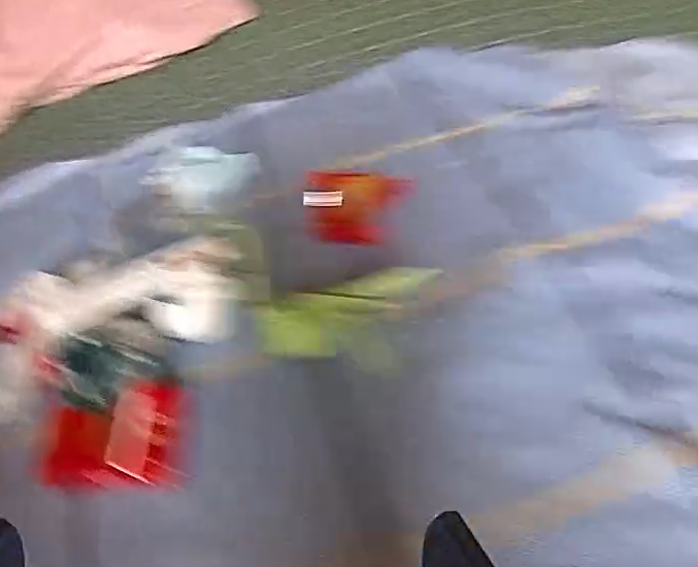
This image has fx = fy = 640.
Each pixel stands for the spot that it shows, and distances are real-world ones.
Query: What's the length of the vector from the spot at pixel (28, 195) to the spot at pixel (271, 320)? No need to be exact.
Result: 15 in.
Query: From the camera's point of view, is the spot at pixel (203, 259) or the spot at pixel (157, 61) farther away?
Result: The spot at pixel (157, 61).
Query: which one is more distant the spot at pixel (28, 195) or the spot at pixel (238, 54)
Result: The spot at pixel (238, 54).
Query: Distance, the spot at pixel (203, 259) to the spot at pixel (238, 54)? No need to be exact.
Result: 16 in.
Query: How far is it from the spot at pixel (157, 61) over to the spot at pixel (683, 531)? No need to be exact.
Result: 30 in.
Query: The spot at pixel (107, 177) and the spot at pixel (271, 320): which is further from the camera?
Result: The spot at pixel (107, 177).
Query: How far does the spot at pixel (683, 531) lie from the point of view of this shot? No need to be exact.
Result: 10 in.
